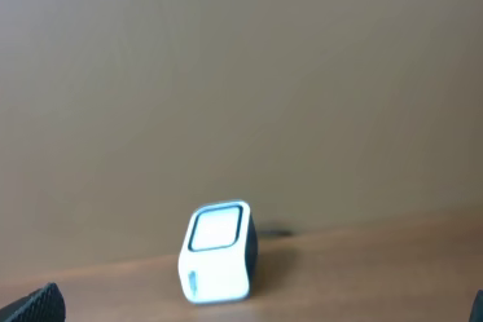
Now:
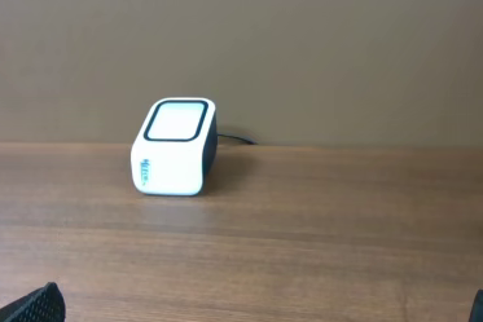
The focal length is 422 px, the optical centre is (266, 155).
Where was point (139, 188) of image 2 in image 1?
[190, 299]
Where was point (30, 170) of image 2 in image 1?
[87, 295]
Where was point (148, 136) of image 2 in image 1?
[191, 247]
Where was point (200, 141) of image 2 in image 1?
[240, 245]
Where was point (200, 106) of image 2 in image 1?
[235, 210]
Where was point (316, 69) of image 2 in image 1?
[338, 155]
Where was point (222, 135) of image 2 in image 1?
[260, 232]
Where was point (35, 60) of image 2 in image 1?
[82, 191]
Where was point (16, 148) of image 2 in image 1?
[72, 275]
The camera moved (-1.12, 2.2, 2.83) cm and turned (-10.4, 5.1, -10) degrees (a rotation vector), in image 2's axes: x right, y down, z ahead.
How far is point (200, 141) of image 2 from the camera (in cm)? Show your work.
In image 1: (240, 245)
Lens distortion: small
With the camera's turn undone = (240, 245) rotated by (10.4, -5.1, 10) degrees = (194, 159)
Disparity in y = 159 - 141 = 18 px
Pixels from centre = 159 - 155 = 4 px
Depth = (focal length × move down - pixels from centre × move ahead) / disparity = (422 × 2.2 - 4 × 2.83) / 18 = (928.4 - 11.32) / 18 = 917.08 / 18 = 50.9 cm
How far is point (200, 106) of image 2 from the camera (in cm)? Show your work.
In image 1: (235, 210)
Lens distortion: small
With the camera's turn undone = (235, 210) rotated by (10.4, -5.1, 10) degrees = (195, 124)
Disparity in y = 124 - 106 = 18 px
Pixels from centre = 124 - 155 = -31 px
Depth = (focal length × move down - pixels from centre × move ahead) / disparity = (422 × 2.2 - (-31) × 2.83) / 18 = (928.4 - (-87.73)) / 18 = 1016.13 / 18 = 56.5 cm
